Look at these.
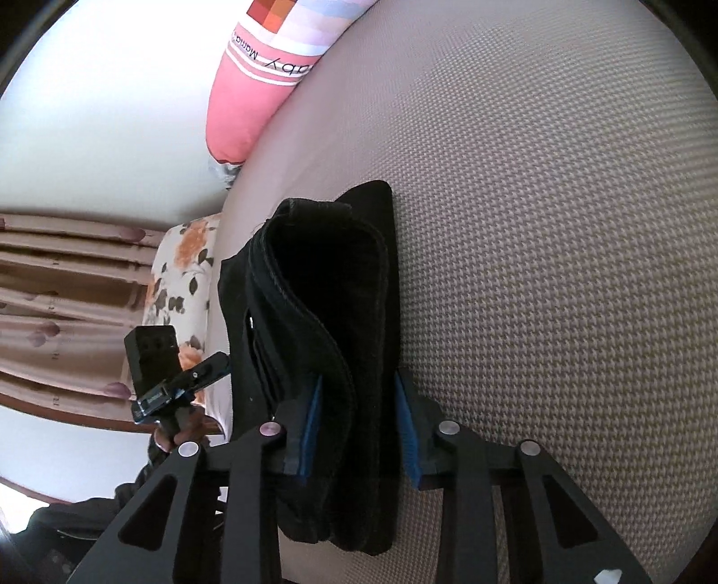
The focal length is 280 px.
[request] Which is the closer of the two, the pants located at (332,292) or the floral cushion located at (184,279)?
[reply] The pants.
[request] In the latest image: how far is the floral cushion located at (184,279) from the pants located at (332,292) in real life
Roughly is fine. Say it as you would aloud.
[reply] Eight hundred twenty-one millimetres.
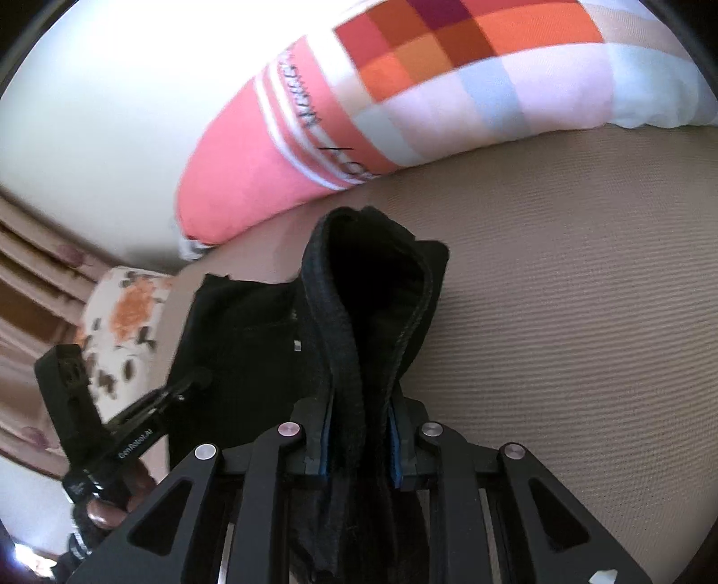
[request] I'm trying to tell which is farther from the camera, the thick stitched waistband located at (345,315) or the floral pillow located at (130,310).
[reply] The floral pillow.
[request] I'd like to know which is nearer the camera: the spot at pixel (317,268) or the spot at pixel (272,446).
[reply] The spot at pixel (272,446).
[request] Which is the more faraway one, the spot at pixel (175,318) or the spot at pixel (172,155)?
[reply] The spot at pixel (175,318).
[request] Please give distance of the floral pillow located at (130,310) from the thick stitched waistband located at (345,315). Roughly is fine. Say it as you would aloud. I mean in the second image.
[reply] Seven hundred thirty-two millimetres.
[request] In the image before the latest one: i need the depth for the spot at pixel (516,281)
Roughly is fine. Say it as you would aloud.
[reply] Eighty-four millimetres.
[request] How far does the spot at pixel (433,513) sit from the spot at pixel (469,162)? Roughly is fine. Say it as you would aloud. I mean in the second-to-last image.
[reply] One hundred fifty-two millimetres.
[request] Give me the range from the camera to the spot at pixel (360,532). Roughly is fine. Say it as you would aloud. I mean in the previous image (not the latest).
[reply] Ninety-eight millimetres.
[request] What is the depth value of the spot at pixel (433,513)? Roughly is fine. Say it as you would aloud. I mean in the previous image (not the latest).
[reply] Ninety-one millimetres.
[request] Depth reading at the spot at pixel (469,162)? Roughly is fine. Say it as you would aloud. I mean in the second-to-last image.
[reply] One hundred one millimetres.
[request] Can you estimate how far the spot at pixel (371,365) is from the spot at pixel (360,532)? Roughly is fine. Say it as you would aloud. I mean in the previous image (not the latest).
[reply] Eighty-three millimetres.
